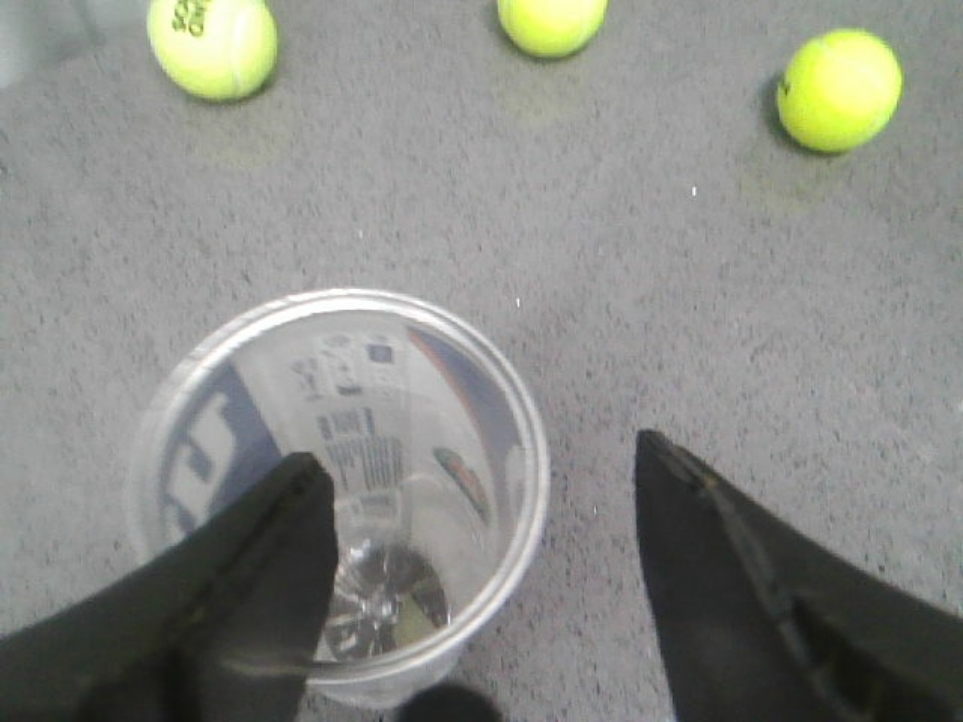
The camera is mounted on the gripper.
Ignore everything else; how wide is the ball at (840, 86)? (Unit: m) Digits only. Answer: 0.064
How far is the ball at (840, 86) from me, looking through this camera? (Unit: m) Digits only. Answer: 0.415
